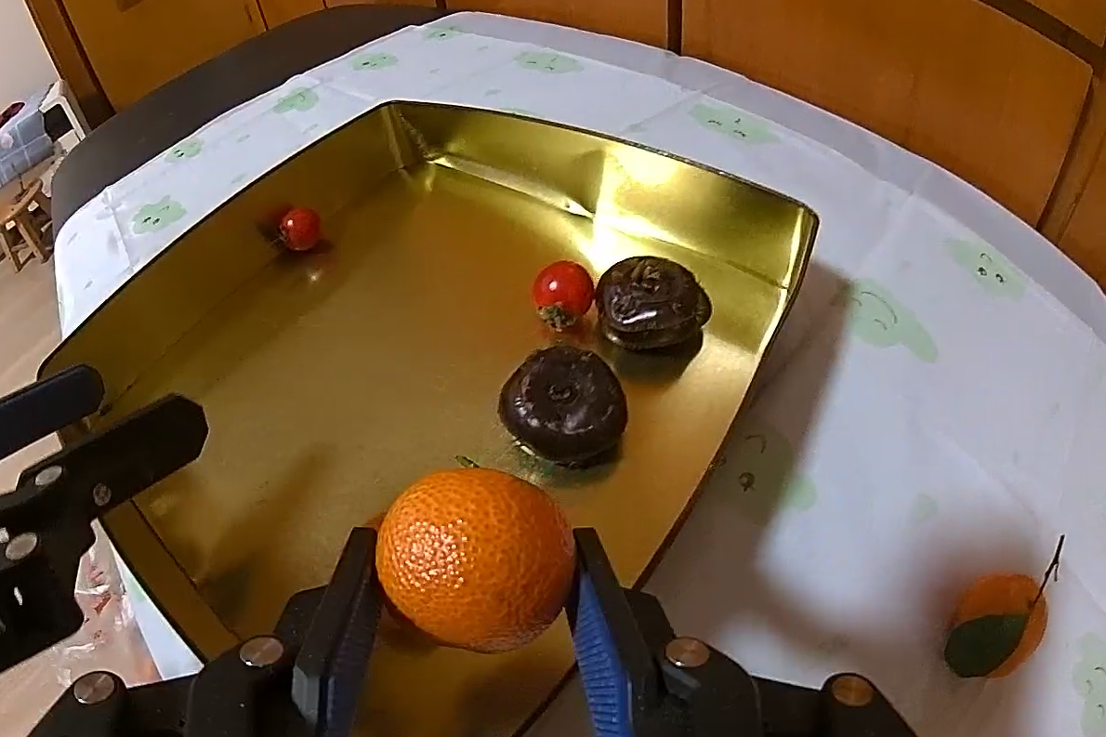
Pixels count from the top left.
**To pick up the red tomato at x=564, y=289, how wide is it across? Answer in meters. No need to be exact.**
It measures about 0.03 meters.

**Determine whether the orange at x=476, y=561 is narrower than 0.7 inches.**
no

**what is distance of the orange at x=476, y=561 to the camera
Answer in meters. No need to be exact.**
It's 0.09 meters away.

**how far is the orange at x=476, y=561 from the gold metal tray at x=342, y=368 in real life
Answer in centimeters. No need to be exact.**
Approximately 19 centimeters.

